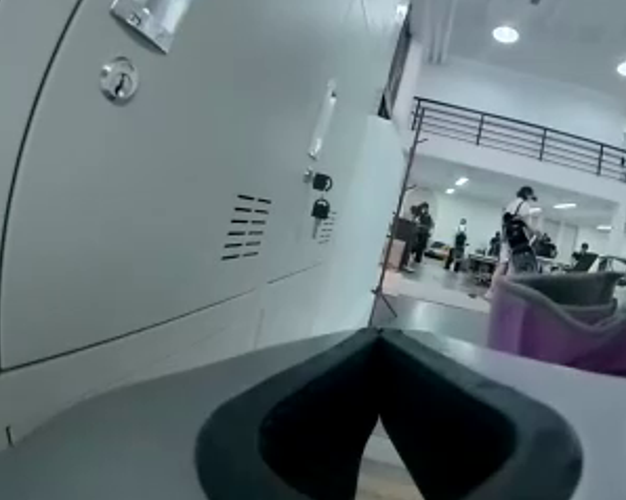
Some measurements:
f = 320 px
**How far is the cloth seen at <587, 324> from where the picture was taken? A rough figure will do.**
14 centimeters

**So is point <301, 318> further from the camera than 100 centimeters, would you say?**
nope

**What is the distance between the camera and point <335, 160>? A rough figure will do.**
50 centimeters

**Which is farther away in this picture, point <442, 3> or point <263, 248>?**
point <442, 3>

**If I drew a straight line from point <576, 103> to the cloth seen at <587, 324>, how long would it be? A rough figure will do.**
708 centimeters

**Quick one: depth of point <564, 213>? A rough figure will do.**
463 centimeters

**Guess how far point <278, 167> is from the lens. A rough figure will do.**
32 centimeters

